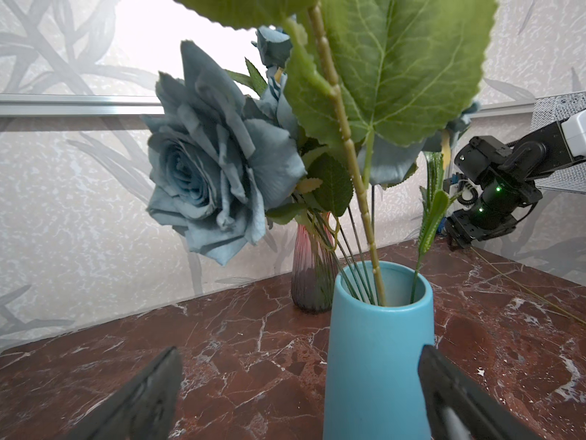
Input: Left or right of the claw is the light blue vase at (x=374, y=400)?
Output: right
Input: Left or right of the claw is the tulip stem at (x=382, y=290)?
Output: right
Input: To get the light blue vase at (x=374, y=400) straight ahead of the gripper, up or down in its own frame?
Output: down
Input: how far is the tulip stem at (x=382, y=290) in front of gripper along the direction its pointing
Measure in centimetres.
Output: 5.6
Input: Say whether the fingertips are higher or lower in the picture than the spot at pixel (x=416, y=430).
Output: higher
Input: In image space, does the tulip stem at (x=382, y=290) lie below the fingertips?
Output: no
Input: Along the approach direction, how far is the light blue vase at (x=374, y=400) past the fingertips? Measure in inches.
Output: 1.3
